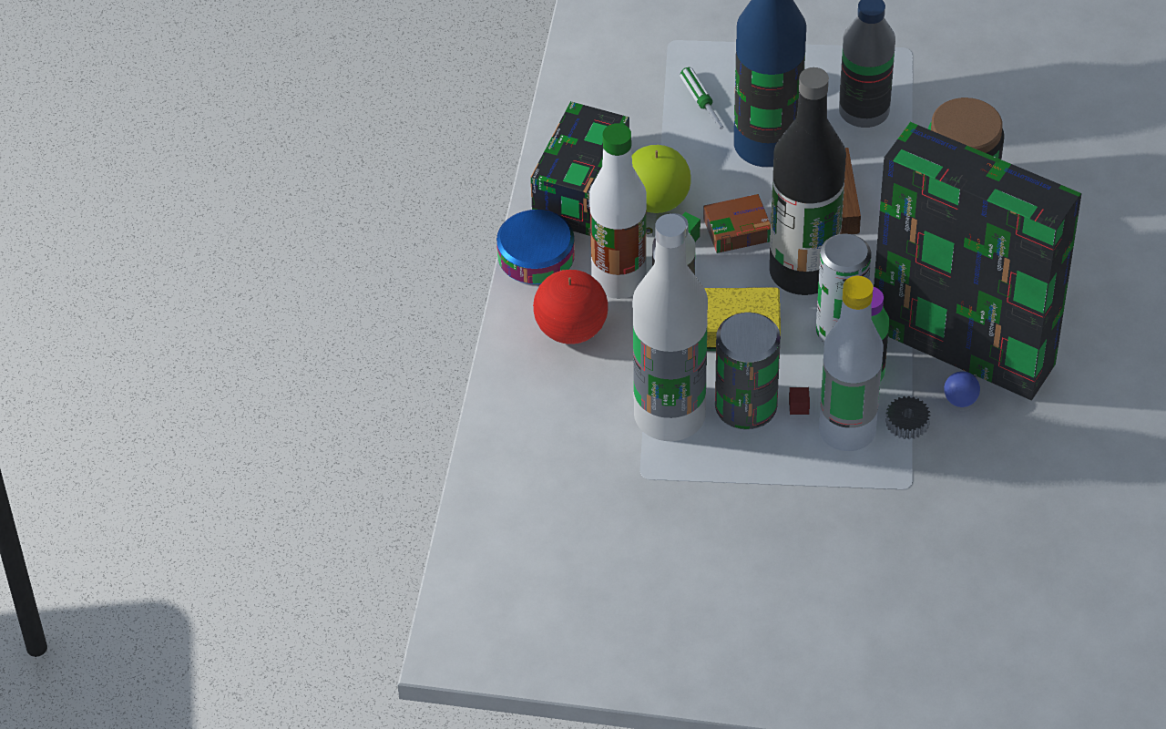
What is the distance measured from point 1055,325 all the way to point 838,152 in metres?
0.289

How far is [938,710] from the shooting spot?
3186 millimetres

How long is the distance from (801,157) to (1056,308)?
307 mm

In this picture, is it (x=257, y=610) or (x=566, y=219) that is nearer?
(x=566, y=219)

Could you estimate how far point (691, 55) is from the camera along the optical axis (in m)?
3.749

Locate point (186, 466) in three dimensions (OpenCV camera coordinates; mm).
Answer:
(-552, 141, 4501)

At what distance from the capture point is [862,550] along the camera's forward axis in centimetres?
330.8

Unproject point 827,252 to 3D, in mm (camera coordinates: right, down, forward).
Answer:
(255, -117, 3381)

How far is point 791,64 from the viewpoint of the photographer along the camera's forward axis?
3.517m

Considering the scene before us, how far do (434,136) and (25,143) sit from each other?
618 mm

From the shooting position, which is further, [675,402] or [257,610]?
[257,610]

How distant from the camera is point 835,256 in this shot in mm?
3378

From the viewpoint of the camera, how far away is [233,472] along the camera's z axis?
4.492 m

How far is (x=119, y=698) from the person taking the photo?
4.263 meters

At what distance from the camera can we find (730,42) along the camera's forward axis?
3761 millimetres

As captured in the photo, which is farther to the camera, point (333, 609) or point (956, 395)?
point (333, 609)

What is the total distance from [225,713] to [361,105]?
109.8cm
